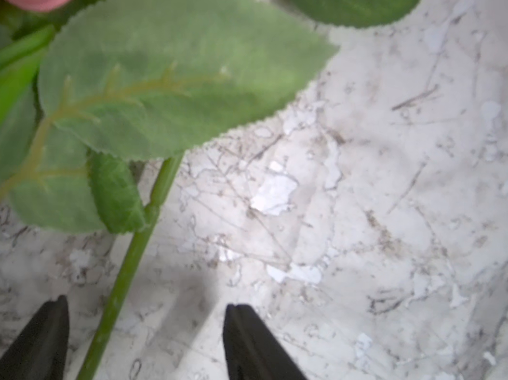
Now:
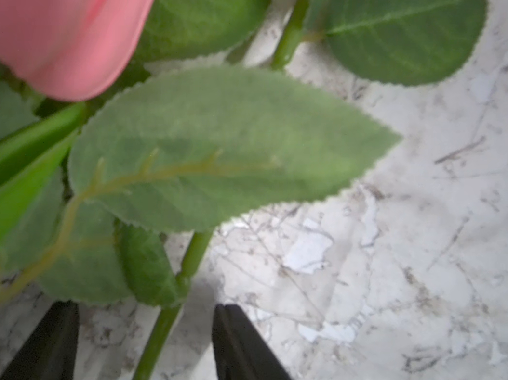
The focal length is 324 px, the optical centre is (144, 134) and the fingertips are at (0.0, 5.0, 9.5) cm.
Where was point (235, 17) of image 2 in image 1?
out of view
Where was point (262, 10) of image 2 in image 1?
out of view
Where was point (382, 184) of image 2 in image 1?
[343, 129]
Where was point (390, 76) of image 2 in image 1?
[343, 19]
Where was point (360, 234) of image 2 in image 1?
[324, 178]
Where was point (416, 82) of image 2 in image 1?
[367, 24]
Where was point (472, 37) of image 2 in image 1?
out of view
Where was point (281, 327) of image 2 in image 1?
[250, 267]
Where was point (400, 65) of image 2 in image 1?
[351, 9]
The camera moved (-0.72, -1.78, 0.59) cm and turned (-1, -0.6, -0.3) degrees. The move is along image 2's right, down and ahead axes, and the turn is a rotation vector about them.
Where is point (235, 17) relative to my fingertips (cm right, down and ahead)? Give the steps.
Same point in image 1: out of view, so can't triangulate
Depth by eye ≈ 8.0 cm
Right of the camera ≈ 2.3 cm
Down from the camera ≈ -2.7 cm
Offset = (right, down, depth) - fingertips = (2.3, -2.7, 8.0) - (0.0, 5.0, 9.5) = (2.3, -7.7, -1.5) cm
Would the fingertips close on that exact spot? no
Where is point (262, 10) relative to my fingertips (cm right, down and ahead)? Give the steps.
Same point in image 1: out of view, so can't triangulate
Depth by eye ≈ 8.3 cm
Right of the camera ≈ 3.0 cm
Down from the camera ≈ -3.0 cm
Offset = (right, down, depth) - fingertips = (3.0, -3.0, 8.3) - (0.0, 5.0, 9.5) = (3.0, -8.0, -1.2) cm
Would the fingertips close on that exact spot? no
